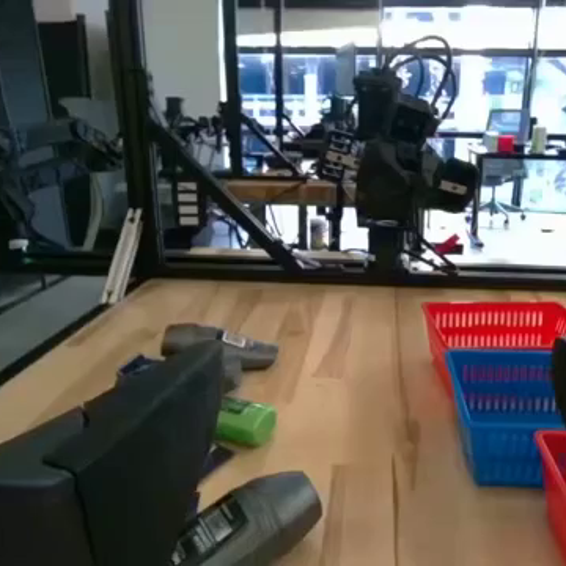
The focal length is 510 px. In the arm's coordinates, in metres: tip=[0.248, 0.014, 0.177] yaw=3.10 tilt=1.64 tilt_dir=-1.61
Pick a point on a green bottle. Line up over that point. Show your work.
Green bottle: pixel (247, 418)
Going straight down, the gripper lands: below the picture
Error right in the picture ≈ -0.098 m
Error up in the picture ≈ 0.251 m
Picture right, in the arm's axes = (cos(yaw), sin(yaw)) = (cos(3.10), sin(3.10)) = (-0.999, 0.042)
Picture up, in the arm's axes = (-sin(yaw), cos(yaw)) = (-0.042, -0.999)
Move = error right · picture right + error up · picture up = -0.098 · (-0.999, 0.042) + 0.251 · (-0.042, -0.999) = (0.087, -0.255) m
Goal = tip + move = (0.248, 0.014) + (0.087, -0.255) = (0.335, -0.241) m
Length of the move = √(0.087² + (-0.255)²) = 0.269 m
Lined up before the move (within 0.02 m)? 0.269 ≥ 0.02, so no
